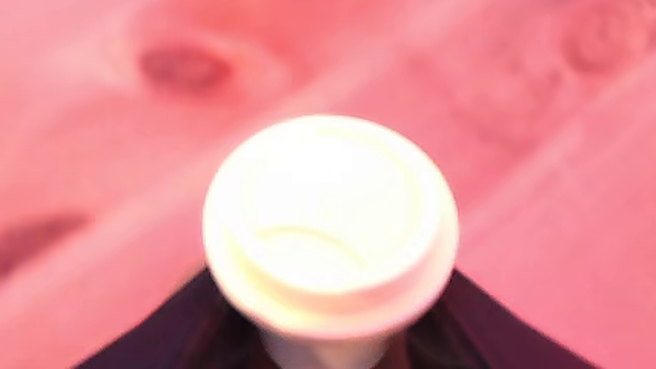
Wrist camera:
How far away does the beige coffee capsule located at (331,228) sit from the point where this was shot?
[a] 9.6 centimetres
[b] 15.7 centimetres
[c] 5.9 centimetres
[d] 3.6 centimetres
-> a
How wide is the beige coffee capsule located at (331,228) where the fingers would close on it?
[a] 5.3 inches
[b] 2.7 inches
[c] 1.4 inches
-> c
